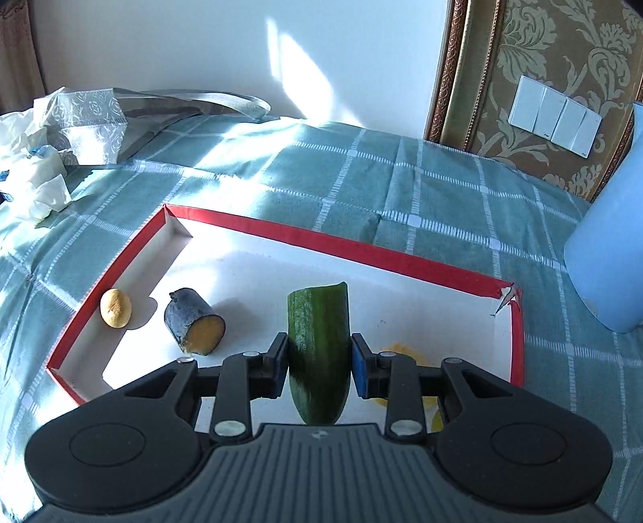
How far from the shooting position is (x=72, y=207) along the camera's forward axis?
0.998 ft

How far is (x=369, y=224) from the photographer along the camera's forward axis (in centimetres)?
28.1

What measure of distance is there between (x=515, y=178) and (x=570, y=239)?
0.422ft

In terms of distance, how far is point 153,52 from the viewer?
50.0 cm

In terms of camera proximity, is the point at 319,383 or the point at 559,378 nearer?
the point at 319,383

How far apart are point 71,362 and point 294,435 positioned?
0.735 ft

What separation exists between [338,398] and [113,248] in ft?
0.897

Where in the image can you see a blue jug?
[607,250]

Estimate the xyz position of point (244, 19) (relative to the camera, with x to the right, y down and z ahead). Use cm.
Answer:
(-14.7, -48.7, 42.4)

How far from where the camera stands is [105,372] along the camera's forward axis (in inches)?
7.06

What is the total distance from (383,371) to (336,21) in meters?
0.557

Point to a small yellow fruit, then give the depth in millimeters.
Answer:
(115, 308), 191 millimeters

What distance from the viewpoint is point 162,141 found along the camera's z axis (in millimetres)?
393

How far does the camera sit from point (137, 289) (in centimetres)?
22.8

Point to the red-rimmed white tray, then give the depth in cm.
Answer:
(306, 237), 23.3 cm

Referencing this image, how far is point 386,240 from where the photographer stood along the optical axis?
0.269 metres

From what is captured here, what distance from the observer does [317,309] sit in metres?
0.125

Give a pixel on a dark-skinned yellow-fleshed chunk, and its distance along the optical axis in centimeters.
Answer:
[193, 327], 17.4 centimeters

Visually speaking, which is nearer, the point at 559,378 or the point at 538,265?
the point at 559,378

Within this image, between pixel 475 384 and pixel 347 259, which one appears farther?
pixel 347 259

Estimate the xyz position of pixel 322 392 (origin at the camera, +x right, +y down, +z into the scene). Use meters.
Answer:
(0.001, 0.051, 0.118)
